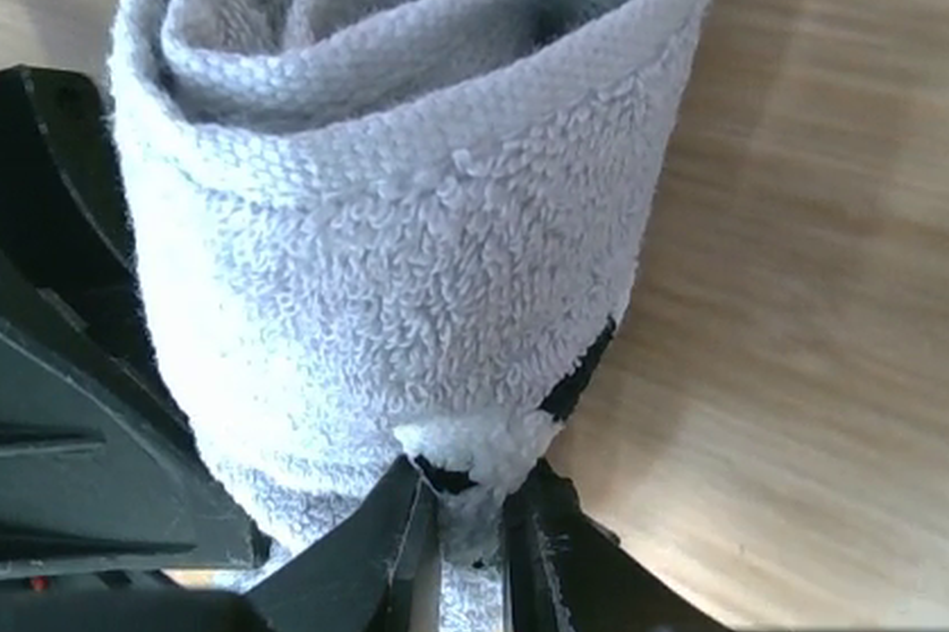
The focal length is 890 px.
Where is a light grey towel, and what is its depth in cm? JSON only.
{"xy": [404, 53], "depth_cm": 9.0}
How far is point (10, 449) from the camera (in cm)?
16.2
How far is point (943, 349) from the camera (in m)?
0.113
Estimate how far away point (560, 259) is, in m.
0.103
